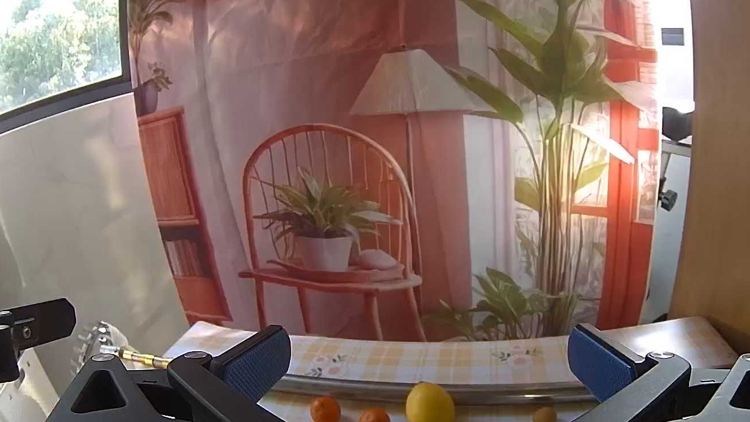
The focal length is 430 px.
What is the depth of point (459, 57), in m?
0.739
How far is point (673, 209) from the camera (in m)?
0.970
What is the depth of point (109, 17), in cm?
102.3
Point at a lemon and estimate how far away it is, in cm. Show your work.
Position in the image: (428, 404)
Edges: (405, 408), (454, 408)
Size in pixels = 454 − 405 = 49 px
True size ≈ 5.5 cm
Depth = focal length × true size ÷ size in pixels = 430 × 5.5 ÷ 49 = 48.3 cm
